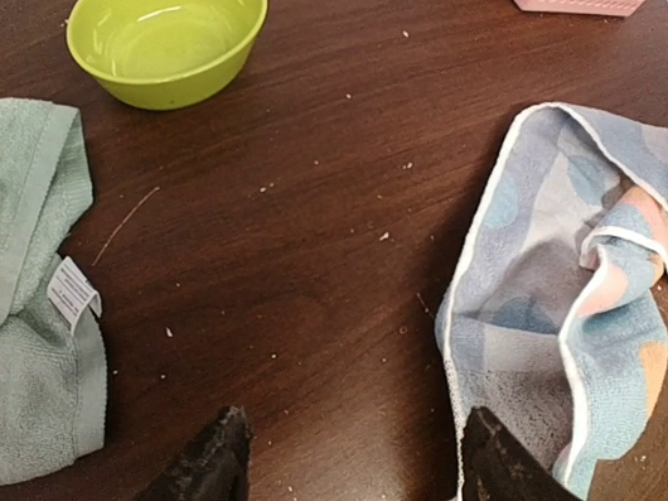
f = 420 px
Which side edge, left or right, could the patched towel at x=600, y=201 reach only after the longer sideways trip?
=> left
If the robot kept only the left half of the image, would the lime-green bowl at x=164, y=28 still be visible?
=> yes
If the photo were mistakenly rotated 180 degrees and then flipped left-to-right, which side of centre would the patched towel at x=600, y=201 be on, right or left?
=> right
